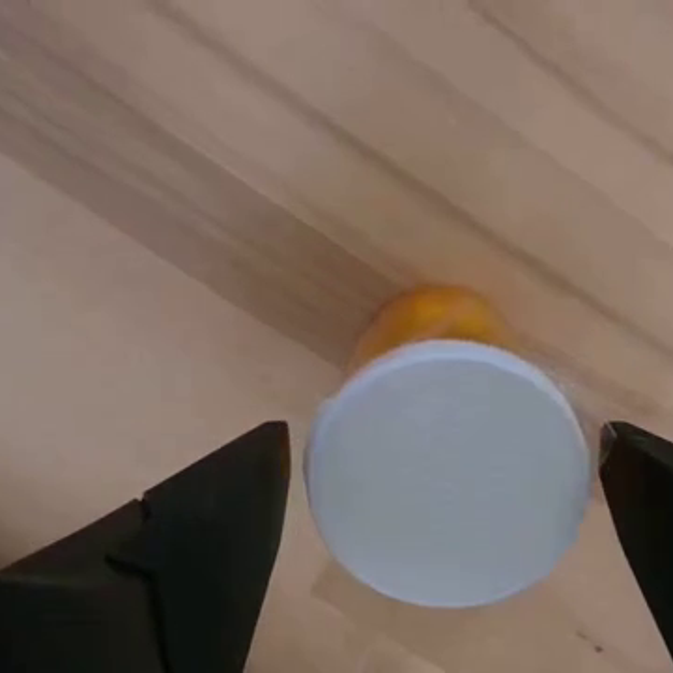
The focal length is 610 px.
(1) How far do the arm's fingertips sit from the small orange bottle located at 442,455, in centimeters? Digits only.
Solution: 1.4
